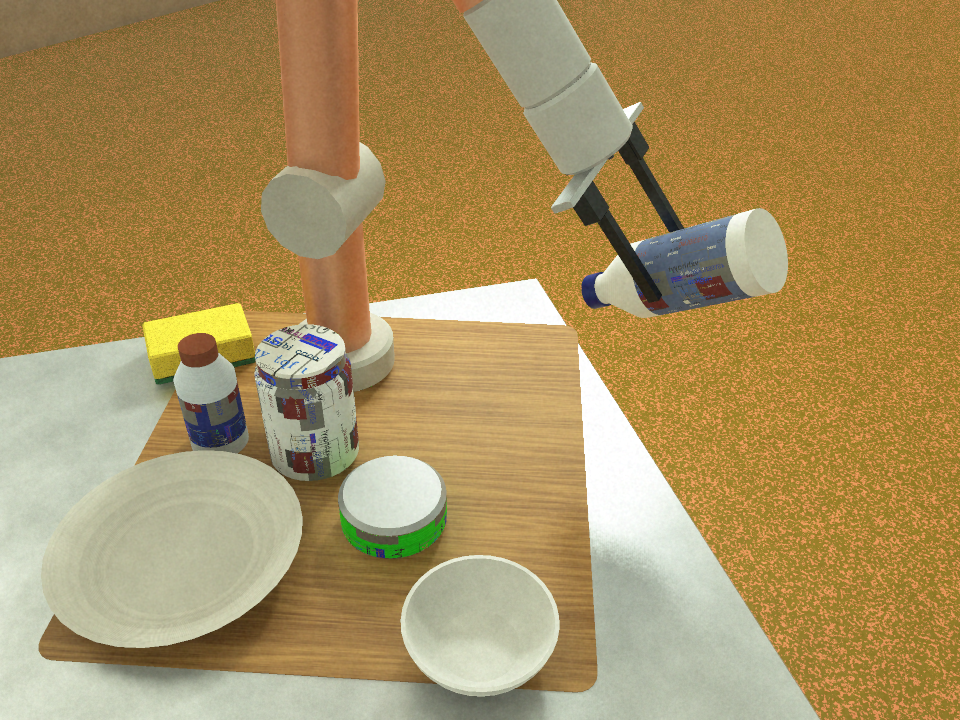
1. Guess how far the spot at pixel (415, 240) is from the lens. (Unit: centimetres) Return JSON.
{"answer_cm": 222.5}
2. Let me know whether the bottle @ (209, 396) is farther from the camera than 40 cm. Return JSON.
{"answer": true}
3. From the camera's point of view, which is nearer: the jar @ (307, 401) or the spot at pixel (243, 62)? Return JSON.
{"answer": "jar @ (307, 401)"}
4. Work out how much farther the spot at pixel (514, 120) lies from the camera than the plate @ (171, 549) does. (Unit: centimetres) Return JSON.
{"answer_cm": 224.8}
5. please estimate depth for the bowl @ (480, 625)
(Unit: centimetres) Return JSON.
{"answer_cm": 59.2}
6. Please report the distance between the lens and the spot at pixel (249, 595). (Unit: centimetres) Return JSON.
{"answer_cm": 59.4}
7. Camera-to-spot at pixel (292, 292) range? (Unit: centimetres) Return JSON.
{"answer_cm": 201.8}
